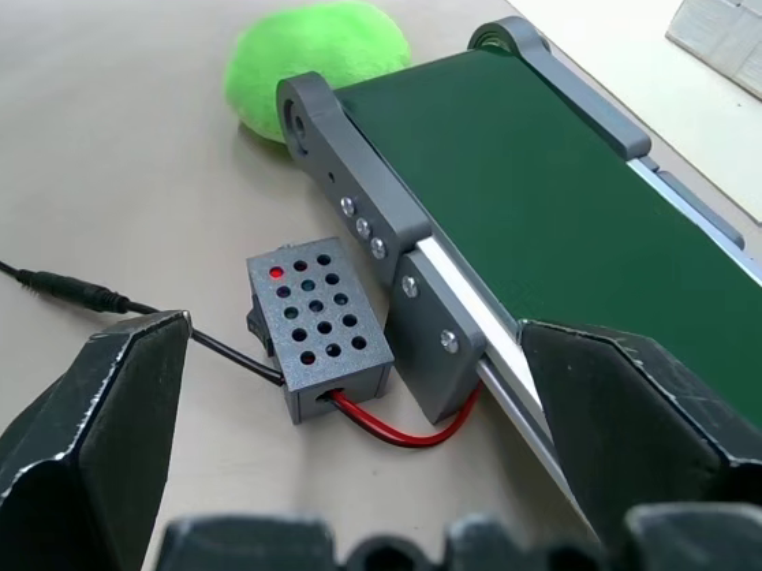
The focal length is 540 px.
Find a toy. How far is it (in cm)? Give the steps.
Pixel: (347, 41)
Edge pixels: (231, 105), (383, 12)
Apparent size = √((383 - 231)² + (105 - 12)²) = 178 px
Physical size ≈ 9.2 cm
Depth = focal length · physical size / apparent size = 540 · 9.2 / 178 = 27.9 cm
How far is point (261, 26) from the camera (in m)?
0.28
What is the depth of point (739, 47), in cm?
30.9
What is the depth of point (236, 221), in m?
0.26
